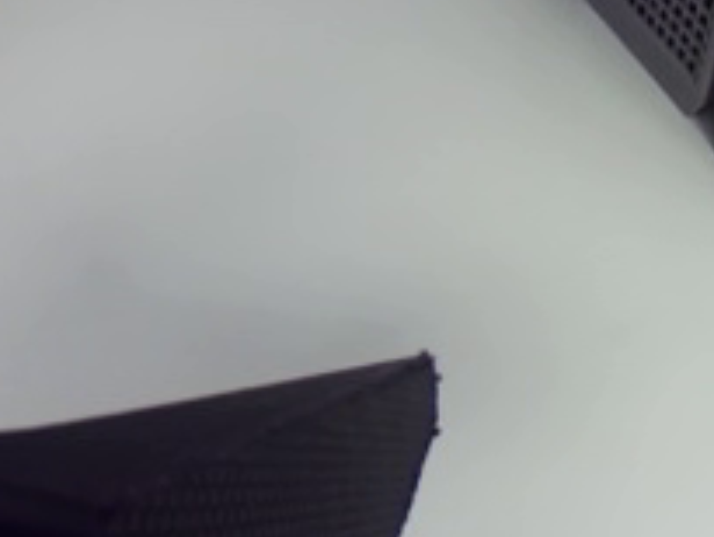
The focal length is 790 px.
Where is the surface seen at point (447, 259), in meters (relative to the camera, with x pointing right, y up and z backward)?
(0.033, 0.003, -0.286)

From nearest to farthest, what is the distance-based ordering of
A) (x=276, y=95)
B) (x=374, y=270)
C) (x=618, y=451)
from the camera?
(x=618, y=451) < (x=374, y=270) < (x=276, y=95)

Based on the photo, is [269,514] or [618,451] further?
[618,451]

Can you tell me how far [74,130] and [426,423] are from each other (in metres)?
0.277

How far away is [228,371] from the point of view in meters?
0.279

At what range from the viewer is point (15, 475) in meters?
0.062

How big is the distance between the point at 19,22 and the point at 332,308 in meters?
0.252

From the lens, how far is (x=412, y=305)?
0.279m

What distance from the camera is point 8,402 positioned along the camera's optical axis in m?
0.286

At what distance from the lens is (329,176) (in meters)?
0.311

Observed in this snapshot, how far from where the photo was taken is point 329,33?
0.349 m

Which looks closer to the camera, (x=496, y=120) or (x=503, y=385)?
(x=503, y=385)

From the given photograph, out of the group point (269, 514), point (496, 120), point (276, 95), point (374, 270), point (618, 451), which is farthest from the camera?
point (276, 95)

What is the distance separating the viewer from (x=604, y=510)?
0.768 feet

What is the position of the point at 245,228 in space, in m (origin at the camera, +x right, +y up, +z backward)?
(-0.044, 0.014, -0.305)

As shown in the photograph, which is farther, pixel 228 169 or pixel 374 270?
pixel 228 169

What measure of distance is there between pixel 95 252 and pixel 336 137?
0.110m

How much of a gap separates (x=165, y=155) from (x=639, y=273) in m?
0.198

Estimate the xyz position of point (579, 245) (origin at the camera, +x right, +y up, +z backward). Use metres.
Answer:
(0.081, 0.008, -0.280)

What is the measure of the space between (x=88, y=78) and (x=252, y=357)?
17.0 centimetres

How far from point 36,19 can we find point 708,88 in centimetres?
33.7

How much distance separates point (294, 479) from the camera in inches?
3.28

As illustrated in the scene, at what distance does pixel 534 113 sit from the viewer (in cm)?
31.1
